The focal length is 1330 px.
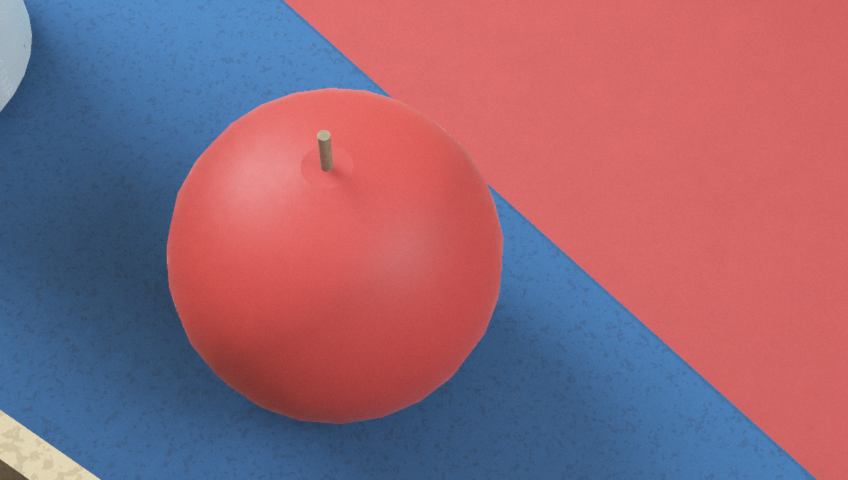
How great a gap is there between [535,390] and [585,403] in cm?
1.2

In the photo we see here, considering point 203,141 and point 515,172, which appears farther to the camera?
point 515,172

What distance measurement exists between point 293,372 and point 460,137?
1191mm

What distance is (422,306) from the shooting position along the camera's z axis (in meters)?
0.258

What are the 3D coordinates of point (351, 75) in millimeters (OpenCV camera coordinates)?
(-19, -44, 355)

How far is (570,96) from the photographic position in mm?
1471

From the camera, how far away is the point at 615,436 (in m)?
0.300

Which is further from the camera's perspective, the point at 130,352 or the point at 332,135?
the point at 130,352

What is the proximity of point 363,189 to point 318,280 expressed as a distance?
0.065 feet

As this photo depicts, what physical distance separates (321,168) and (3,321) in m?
0.104

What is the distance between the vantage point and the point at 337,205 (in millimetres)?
255

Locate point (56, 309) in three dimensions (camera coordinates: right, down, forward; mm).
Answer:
(-87, 17, 317)

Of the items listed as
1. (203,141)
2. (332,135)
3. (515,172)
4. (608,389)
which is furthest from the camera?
(515,172)

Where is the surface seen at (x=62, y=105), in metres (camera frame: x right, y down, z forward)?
(-0.095, -0.035, 0.350)

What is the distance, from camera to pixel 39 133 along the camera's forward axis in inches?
13.58

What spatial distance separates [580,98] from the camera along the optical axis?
4.820 ft

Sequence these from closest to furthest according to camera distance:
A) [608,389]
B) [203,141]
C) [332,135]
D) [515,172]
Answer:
[332,135], [608,389], [203,141], [515,172]

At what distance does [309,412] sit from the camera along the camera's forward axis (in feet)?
0.889

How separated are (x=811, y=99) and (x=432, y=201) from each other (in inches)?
50.75

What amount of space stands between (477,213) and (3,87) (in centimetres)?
14.1

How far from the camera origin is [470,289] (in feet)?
0.872

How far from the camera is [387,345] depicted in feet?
0.846
